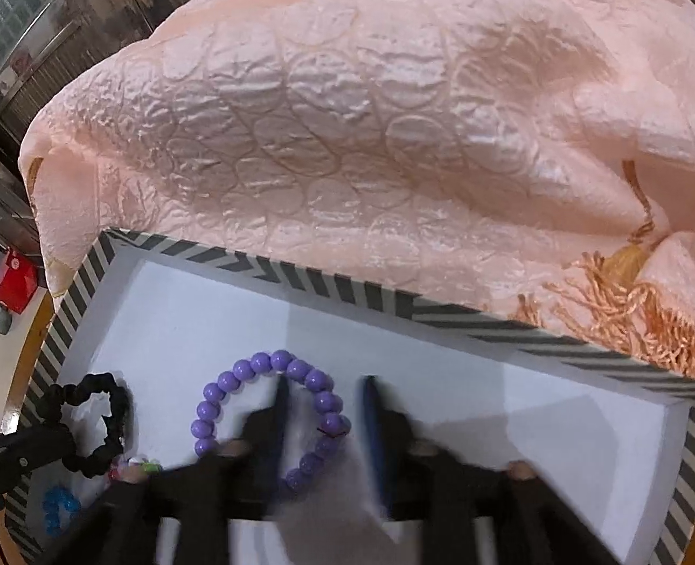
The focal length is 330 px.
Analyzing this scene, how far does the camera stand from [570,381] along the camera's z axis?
11.0 cm

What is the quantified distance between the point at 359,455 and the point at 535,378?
0.256 ft

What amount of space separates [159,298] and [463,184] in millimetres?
169

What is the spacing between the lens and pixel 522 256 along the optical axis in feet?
0.490

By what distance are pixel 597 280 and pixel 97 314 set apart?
284mm

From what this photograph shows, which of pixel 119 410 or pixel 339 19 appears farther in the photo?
pixel 119 410

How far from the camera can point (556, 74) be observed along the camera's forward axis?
98 millimetres

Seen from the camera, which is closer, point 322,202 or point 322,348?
point 322,348

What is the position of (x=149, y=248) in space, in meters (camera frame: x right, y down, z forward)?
(-0.110, -0.020, 0.160)

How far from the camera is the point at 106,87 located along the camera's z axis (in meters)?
0.113

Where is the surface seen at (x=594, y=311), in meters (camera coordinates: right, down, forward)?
(0.119, 0.012, 0.125)

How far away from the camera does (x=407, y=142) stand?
0.108m

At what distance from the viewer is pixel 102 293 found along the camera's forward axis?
0.164 meters

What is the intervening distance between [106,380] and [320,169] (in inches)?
6.15

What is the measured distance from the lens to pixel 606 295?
0.125 meters

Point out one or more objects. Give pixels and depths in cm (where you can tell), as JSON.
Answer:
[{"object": "peach crinkled fringed shawl", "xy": [363, 119], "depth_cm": 10.3}, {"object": "purple round-bead bracelet", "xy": [324, 401]}]

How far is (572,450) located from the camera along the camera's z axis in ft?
0.324

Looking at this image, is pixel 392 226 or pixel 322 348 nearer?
pixel 322 348
